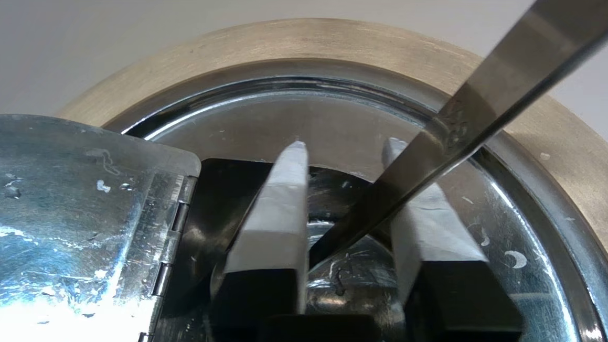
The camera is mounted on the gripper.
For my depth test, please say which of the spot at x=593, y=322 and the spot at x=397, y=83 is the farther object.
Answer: The spot at x=397, y=83.
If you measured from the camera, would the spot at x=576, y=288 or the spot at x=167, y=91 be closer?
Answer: The spot at x=576, y=288.
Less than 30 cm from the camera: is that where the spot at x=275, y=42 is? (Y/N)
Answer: Y.
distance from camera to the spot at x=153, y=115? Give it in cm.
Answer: 17.1 cm.
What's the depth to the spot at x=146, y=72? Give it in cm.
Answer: 18.3 cm.
